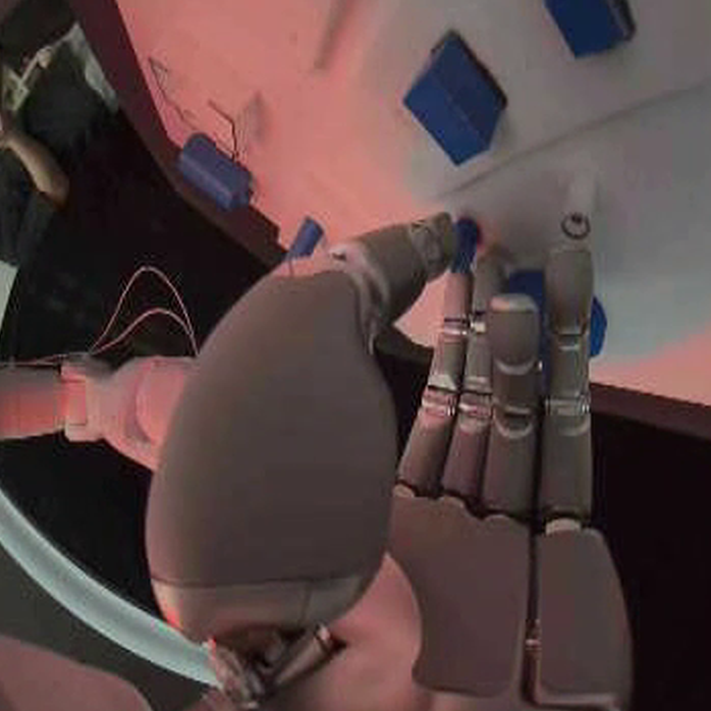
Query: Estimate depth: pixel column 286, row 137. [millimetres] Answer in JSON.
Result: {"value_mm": 139}
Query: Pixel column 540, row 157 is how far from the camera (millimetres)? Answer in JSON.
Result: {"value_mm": 65}
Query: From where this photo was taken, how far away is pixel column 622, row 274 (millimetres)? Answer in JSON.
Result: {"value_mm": 73}
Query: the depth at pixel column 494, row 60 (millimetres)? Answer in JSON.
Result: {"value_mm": 46}
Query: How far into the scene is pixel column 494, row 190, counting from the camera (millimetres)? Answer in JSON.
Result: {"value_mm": 89}
